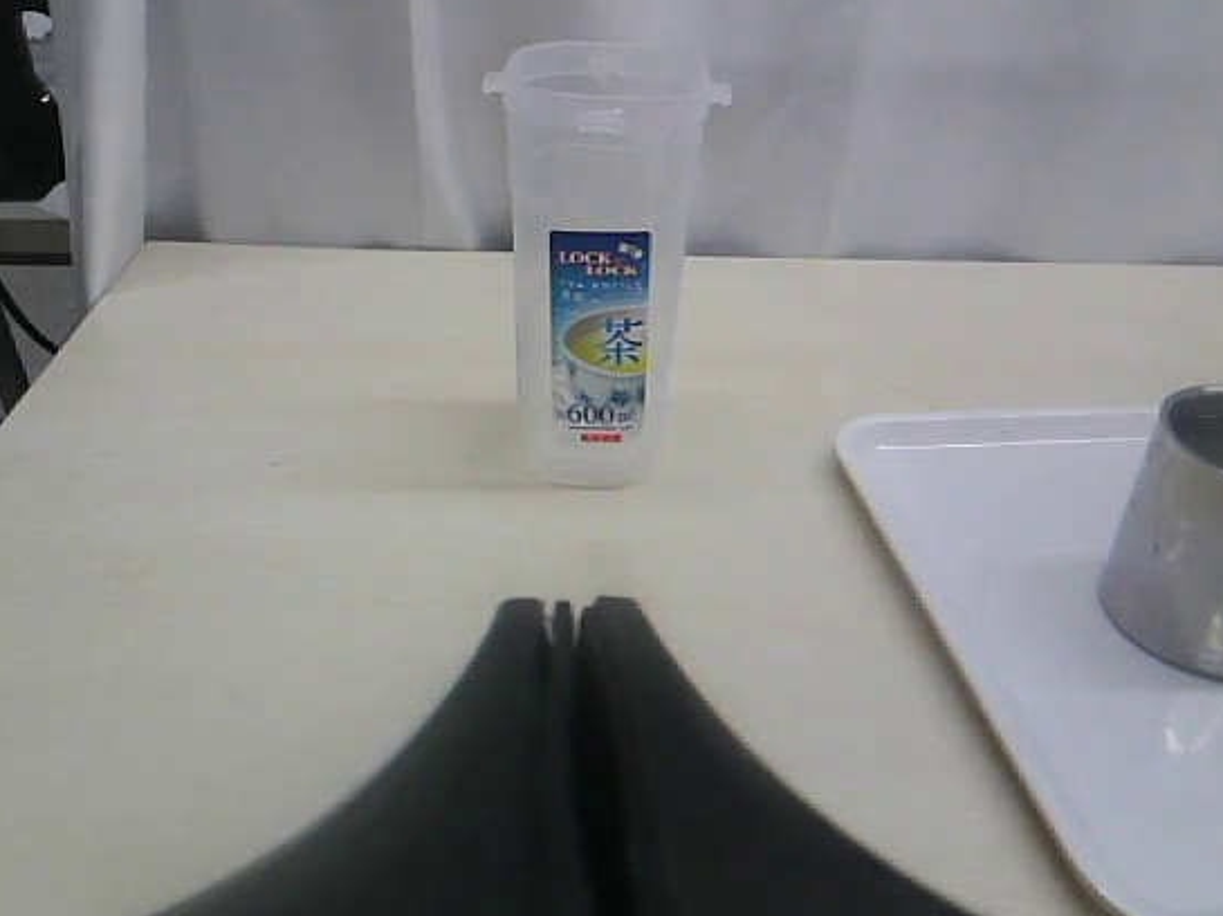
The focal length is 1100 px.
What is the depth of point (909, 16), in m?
0.61
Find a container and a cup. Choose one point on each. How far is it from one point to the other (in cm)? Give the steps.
Container: at (604, 115), depth: about 38.0 cm
Cup: at (1203, 580), depth: about 37.1 cm
Gap in the image plane: about 25.4 cm
Depth gap = 38.0 - 37.1 = 0.9 cm
Total distance = sqrt(gap in the image plane^2 + depth gap^2) = sqrt(25.4^2 + 0.9^2) = 25.4 cm
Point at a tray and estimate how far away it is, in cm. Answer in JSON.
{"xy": [1163, 775], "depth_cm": 34.8}
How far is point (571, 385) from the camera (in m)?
0.44
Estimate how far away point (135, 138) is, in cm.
61.4
